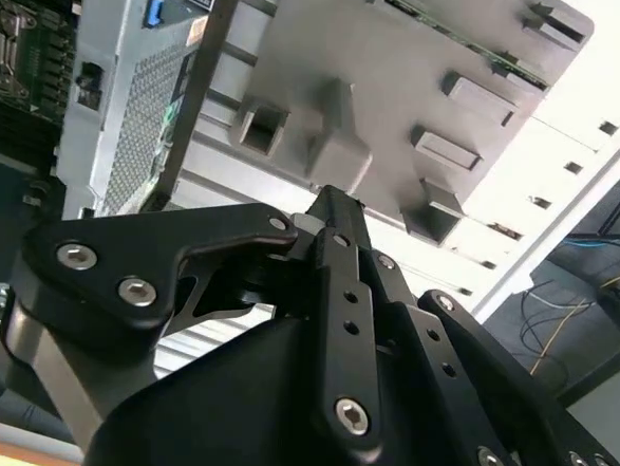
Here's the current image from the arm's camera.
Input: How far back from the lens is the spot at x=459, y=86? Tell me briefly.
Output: Looks like 31.6 centimeters.
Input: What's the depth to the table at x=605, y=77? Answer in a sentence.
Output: It's roughly 32.8 centimeters from the lens.
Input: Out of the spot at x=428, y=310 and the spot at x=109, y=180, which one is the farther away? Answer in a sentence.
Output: The spot at x=109, y=180 is farther.
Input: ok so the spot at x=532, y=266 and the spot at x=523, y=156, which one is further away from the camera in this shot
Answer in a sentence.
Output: It's the spot at x=532, y=266.
